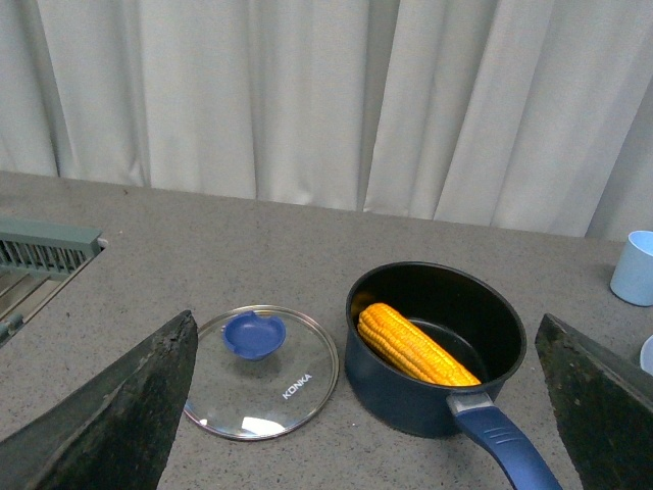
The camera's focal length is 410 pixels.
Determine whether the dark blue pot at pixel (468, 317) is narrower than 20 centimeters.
yes
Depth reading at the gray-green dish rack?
Its depth is about 64 centimeters.
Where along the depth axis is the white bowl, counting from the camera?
The white bowl sits about 45 centimeters away.
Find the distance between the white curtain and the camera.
The camera is 62 centimeters from the white curtain.
